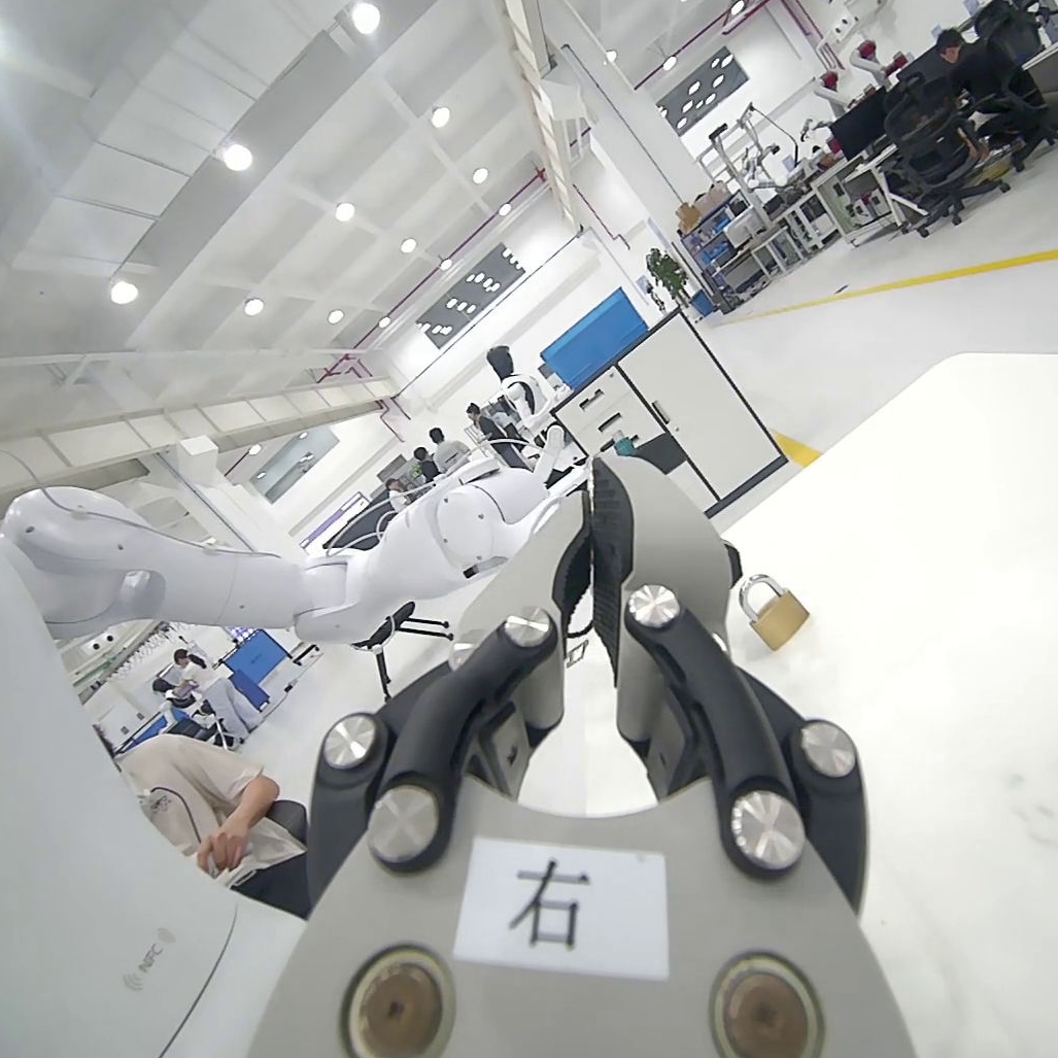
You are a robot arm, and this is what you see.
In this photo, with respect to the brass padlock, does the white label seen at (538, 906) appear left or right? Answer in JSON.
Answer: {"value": "left"}
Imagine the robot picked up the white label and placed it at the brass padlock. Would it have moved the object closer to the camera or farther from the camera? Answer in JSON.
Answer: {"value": "farther"}
